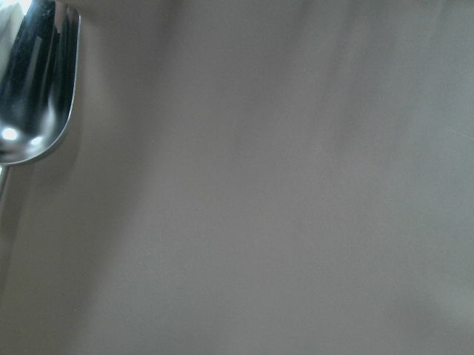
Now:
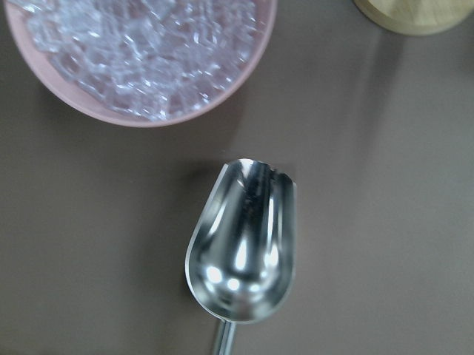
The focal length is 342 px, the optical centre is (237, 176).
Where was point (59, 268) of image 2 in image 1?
out of view
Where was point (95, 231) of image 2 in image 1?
out of view
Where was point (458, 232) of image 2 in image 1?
[293, 101]
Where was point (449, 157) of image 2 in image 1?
[284, 16]
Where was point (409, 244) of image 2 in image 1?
[238, 113]
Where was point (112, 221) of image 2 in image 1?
out of view
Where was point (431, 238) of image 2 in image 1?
[263, 107]
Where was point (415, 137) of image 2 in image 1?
out of view
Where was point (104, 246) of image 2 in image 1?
out of view
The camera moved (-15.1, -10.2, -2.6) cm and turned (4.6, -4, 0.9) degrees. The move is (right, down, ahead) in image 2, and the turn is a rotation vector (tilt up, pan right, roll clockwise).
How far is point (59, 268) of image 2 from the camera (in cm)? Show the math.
In image 1: out of view, so can't triangulate
Depth ≈ 34.5 cm
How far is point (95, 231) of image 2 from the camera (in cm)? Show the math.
In image 1: out of view, so can't triangulate
Depth ≈ 34.5 cm
